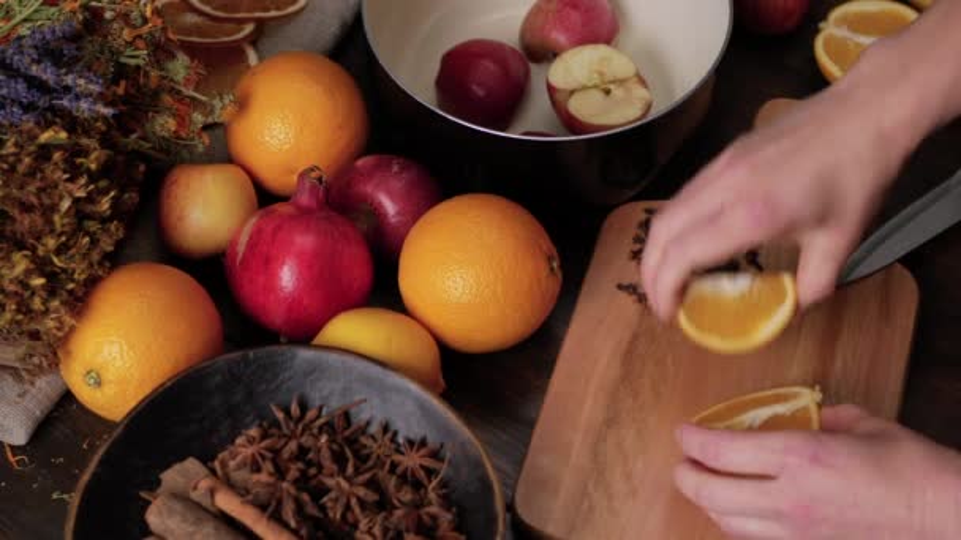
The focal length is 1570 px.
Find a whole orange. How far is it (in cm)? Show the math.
Location: (479, 272)
Edge pixels: (407, 237), (552, 308)
Apparent size = sqrt((552 - 407)**2 + (308 - 237)**2) = 161 px
Physical size ~ 8.8 cm
Distance = focal length * physical size / apparent size = 1570 * 8.8 / 161 = 85.8 cm
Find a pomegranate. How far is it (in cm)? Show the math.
Location: (299, 262)
Edge pixels: (275, 330), (323, 174)
Apparent size = sqrt((323 - 275)**2 + (330 - 174)**2) = 163 px
Physical size ~ 9.0 cm
Distance = focal length * physical size / apparent size = 1570 * 9.0 / 163 = 86.7 cm
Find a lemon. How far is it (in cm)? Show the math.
Location: (388, 343)
Edge pixels: (331, 319), (440, 363)
Apparent size = sqrt((440 - 331)**2 + (363 - 319)**2) = 118 px
Physical size ~ 6.3 cm
Distance = focal length * physical size / apparent size = 1570 * 6.3 / 118 = 83.8 cm
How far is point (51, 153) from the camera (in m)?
0.806
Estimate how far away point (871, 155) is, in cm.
75.5
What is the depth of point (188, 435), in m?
0.817
